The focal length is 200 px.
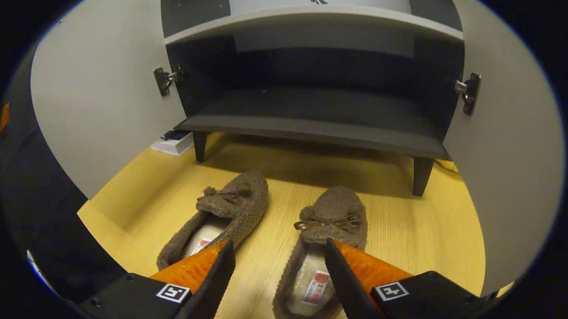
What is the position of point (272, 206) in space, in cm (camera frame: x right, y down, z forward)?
(-1.7, 8.0, 27.9)

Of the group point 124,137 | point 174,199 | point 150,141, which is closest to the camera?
point 124,137

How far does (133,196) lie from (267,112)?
0.336 m

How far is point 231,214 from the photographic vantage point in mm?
199

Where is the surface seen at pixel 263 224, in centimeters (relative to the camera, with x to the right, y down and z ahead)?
(-2.9, 10.4, 25.1)

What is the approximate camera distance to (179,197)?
0.299 m

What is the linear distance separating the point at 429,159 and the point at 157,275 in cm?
34.0

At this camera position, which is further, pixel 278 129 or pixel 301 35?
pixel 301 35

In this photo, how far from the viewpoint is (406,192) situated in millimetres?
279

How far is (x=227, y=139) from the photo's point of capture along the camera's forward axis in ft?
1.497

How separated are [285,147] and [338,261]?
324 mm

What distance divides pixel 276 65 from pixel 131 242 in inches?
21.50

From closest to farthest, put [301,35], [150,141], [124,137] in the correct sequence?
[124,137]
[150,141]
[301,35]

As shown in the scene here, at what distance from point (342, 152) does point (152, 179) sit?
415 millimetres

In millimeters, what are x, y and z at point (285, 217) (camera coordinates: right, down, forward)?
(3, 94, 260)

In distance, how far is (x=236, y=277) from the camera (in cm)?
18.2

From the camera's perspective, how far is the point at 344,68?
412mm

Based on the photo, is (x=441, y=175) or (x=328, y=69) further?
(x=328, y=69)

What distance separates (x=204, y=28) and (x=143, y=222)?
1.216ft

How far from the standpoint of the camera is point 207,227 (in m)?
0.217

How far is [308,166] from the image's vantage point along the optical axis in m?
0.355

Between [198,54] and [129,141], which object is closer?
[129,141]

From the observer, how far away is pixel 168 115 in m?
0.271
